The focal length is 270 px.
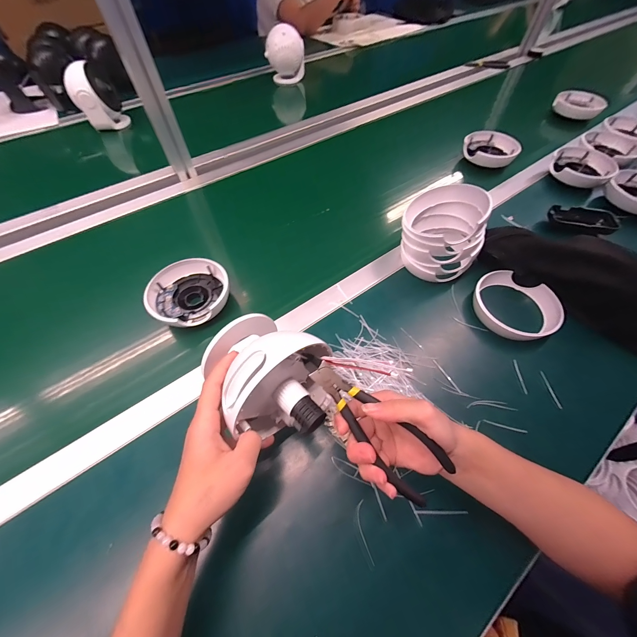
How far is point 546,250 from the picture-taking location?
0.383 m

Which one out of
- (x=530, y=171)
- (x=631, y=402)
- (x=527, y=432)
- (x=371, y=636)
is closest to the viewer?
(x=371, y=636)

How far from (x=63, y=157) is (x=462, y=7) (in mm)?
2326

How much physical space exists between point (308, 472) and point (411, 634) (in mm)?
156

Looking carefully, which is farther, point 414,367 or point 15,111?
point 15,111

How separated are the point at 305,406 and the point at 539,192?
728 mm

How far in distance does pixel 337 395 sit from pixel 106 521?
11.04 inches

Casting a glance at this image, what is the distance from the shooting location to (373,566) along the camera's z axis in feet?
0.873

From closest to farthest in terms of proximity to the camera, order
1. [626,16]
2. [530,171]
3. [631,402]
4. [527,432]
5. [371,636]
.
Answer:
[371,636]
[527,432]
[631,402]
[530,171]
[626,16]

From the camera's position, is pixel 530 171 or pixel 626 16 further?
pixel 626 16

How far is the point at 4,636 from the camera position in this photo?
237mm

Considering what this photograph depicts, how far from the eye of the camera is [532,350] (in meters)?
0.385

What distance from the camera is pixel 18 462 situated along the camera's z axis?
1.057ft

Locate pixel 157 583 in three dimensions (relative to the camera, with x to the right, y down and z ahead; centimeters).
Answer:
(-10.4, 17.2, 17.8)

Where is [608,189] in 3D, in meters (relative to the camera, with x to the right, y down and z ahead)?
(0.586, -0.260, 0.553)

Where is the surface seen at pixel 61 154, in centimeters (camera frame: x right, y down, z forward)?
(-91.1, -58.0, 96.9)

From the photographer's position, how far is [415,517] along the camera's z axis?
0.935 ft

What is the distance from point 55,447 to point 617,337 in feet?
2.520

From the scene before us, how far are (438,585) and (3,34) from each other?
3.033 meters

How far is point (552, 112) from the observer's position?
2.748ft

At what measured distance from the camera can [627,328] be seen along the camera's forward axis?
1.255 feet

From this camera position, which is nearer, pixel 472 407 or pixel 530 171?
pixel 472 407

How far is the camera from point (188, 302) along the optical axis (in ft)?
1.434
